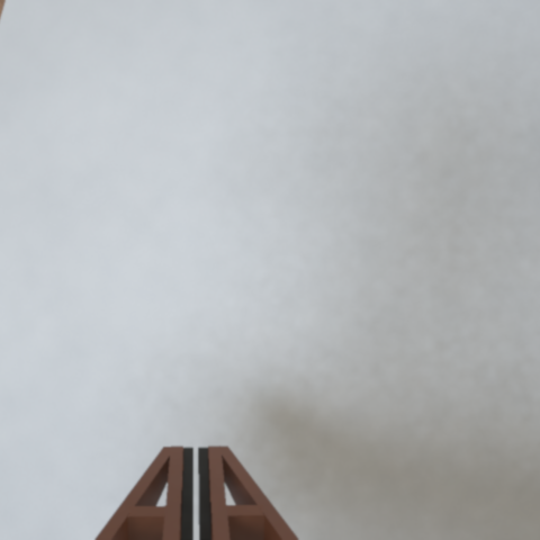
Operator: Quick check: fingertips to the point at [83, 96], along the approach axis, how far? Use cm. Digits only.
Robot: 12.1
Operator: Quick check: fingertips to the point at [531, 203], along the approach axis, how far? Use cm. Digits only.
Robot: 5.4
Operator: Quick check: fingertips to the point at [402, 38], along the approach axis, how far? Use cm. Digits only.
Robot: 8.6
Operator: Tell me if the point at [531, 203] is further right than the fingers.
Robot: Yes
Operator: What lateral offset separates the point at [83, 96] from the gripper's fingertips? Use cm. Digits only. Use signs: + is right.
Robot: -4.2
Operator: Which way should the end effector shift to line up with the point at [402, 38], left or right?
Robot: right
